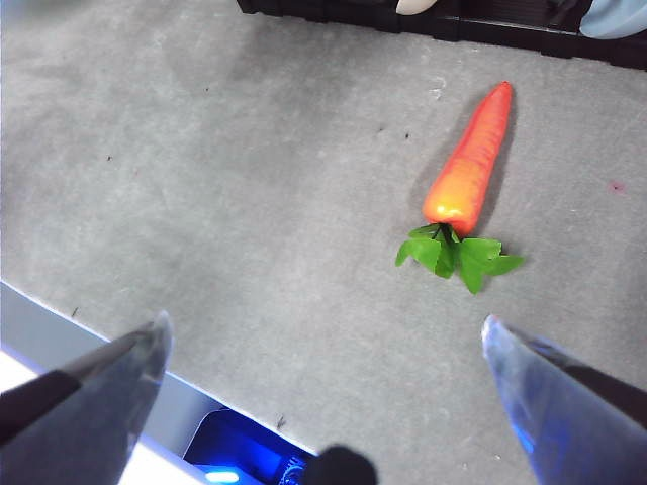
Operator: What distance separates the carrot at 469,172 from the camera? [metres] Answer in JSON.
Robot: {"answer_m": 0.325}
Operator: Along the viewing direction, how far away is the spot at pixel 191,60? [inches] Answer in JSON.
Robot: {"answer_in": 19.2}
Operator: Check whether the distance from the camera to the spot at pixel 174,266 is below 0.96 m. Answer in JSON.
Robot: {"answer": true}
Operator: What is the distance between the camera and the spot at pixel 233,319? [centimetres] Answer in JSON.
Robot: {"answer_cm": 36.6}
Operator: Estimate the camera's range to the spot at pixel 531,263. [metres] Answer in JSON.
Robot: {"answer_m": 0.324}
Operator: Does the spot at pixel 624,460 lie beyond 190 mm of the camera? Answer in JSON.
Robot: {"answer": false}
